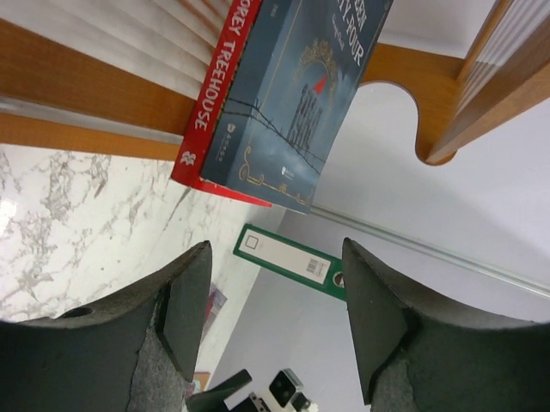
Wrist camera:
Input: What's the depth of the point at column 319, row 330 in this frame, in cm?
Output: 92.0 cm.
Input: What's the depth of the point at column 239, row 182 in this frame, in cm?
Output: 17.2 cm.
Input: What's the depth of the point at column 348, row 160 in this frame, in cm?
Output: 66.9 cm.
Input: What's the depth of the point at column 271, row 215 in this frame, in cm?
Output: 87.9 cm.
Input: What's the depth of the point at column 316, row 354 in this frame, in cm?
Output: 90.3 cm.
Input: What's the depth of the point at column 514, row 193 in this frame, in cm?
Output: 54.0 cm.
